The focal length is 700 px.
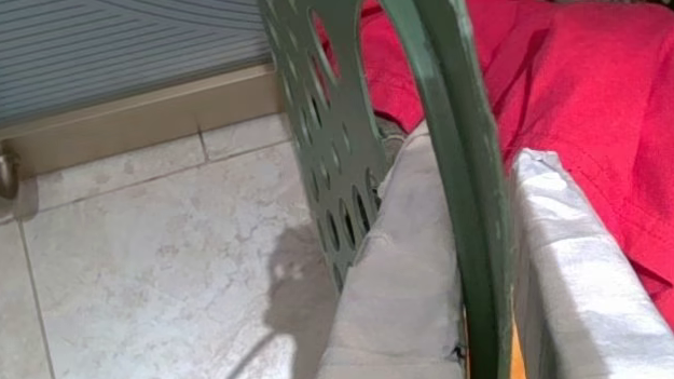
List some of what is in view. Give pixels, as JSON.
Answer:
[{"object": "crumpled red garment", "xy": [591, 81]}]

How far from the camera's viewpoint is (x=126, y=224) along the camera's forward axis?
754 millimetres

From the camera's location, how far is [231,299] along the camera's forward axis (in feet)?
2.451

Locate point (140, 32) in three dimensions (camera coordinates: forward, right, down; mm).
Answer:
(504, -133, -108)

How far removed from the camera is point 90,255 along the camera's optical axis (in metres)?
0.757

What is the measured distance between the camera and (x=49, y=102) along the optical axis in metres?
0.540

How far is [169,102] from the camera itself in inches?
24.23

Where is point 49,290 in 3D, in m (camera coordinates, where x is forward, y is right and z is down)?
(0.746, -0.287, 0.103)

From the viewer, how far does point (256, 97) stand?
66.8 cm

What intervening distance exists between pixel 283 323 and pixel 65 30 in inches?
14.77

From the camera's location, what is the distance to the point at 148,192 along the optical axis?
0.744 m

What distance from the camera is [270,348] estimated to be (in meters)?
0.734
